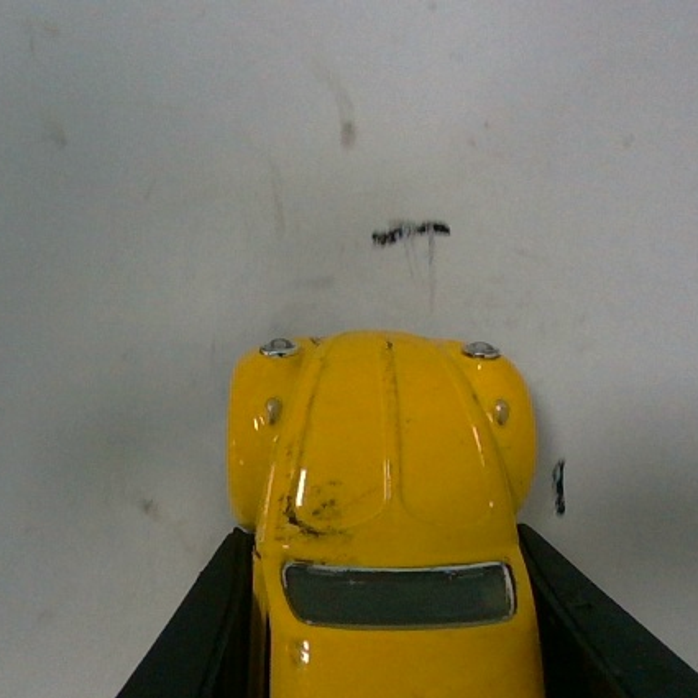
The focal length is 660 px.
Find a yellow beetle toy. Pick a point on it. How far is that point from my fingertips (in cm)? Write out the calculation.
Where the fingertips would meet: at (346, 549), depth ≈ 10.0 cm
Yellow beetle toy: at (385, 495), depth ≈ 8.5 cm
Forward = object depth - fingertip depth = 8.5 - 10.0 = -1.5 cm
Right of the fingertips ≈ 0.4 cm
Down from the fingertips ≈ -1.0 cm
Straight-line distance = sqrt(forward^2 + right^2 + down^2) = sqrt((-1.5)^2 + 0.4^2 + (-1.0)^2) = 1.8 cm
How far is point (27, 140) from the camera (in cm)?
11.6
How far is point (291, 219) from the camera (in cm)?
11.9
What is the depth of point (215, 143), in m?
0.119
